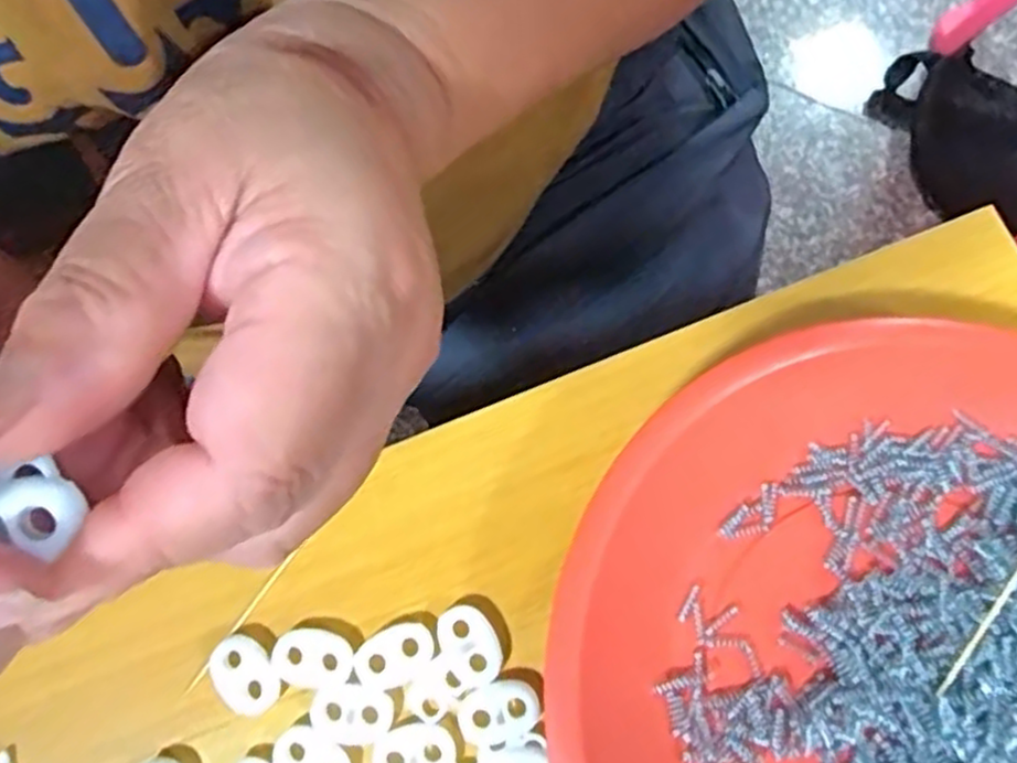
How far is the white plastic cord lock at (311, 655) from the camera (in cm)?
22.2
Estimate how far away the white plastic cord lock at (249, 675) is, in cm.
22.2
